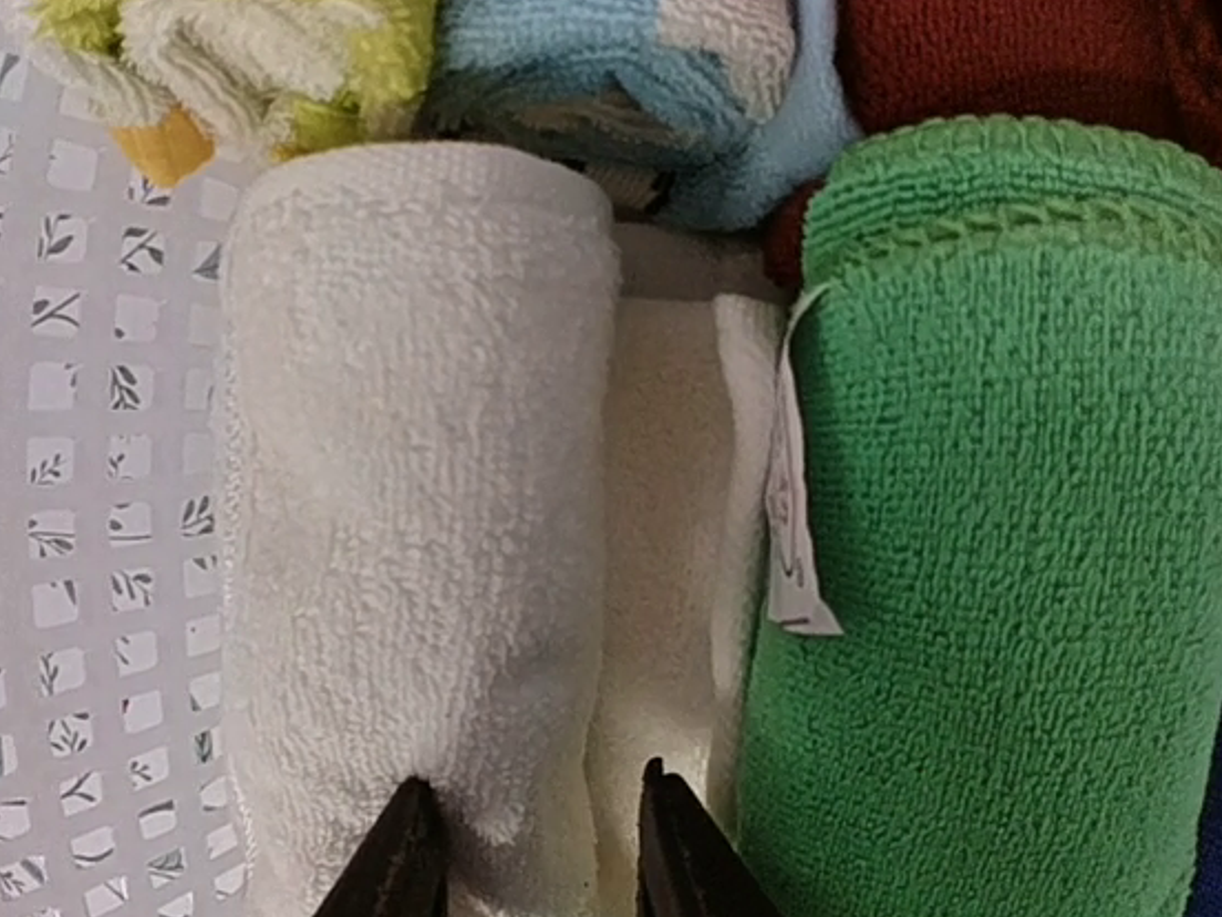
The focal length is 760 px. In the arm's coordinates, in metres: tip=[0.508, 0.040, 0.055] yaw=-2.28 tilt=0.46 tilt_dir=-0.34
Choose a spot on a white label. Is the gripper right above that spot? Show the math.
White label: pixel (798, 605)
Where the gripper would land: (543, 808)
Gap right in the picture ≈ 0.029 m
Gap up in the picture ≈ 0.034 m
Picture right, in the arm's axes = (cos(yaw), sin(yaw)) = (cos(-2.28), sin(-2.28)) = (-0.651, -0.759)
Picture up, in the arm's axes = (-sin(yaw), cos(yaw)) = (0.759, -0.651)
Move = gap right · picture right + gap up · picture up = 0.029 · (-0.651, -0.759) + 0.034 · (0.759, -0.651) = (0.007, -0.044) m
Goal = tip + move = (0.508, 0.040) + (0.007, -0.044) = (0.515, -0.004) m
Distance to move = √(0.007² + (-0.044)²) = 0.045 m
Lined up (within 0.02 m)? 0.045 ≥ 0.02, so no
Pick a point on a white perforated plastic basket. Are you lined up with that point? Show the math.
White perforated plastic basket: pixel (25, 771)
Where the gripper would land: (543, 808)
Gap right in the picture ≈ -0.071 m
Gap up in the picture ≈ 0.005 m
Picture right, in the arm's axes = (cos(yaw), sin(yaw)) = (cos(-2.28), sin(-2.28)) = (-0.651, -0.759)
Picture up, in the arm's axes = (-sin(yaw), cos(yaw)) = (0.759, -0.651)
Move = gap right · picture right + gap up · picture up = -0.071 · (-0.651, -0.759) + 0.005 · (0.759, -0.651) = (0.050, 0.051) m
Goal = tip + move = (0.508, 0.040) + (0.050, 0.051) = (0.558, 0.091) m
Distance to move = √(0.050² + 0.051²) = 0.071 m
Lined up (within 0.02 m)? 0.071 ≥ 0.02, so no
